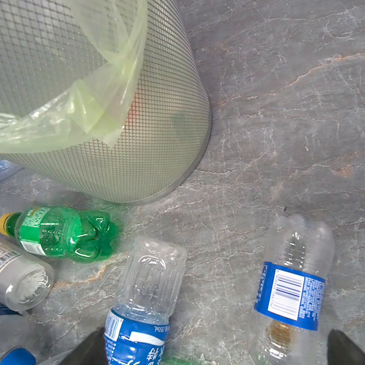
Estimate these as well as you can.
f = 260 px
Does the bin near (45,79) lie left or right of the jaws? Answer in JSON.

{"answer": "left"}

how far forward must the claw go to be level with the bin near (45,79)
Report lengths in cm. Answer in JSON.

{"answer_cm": 9.8}

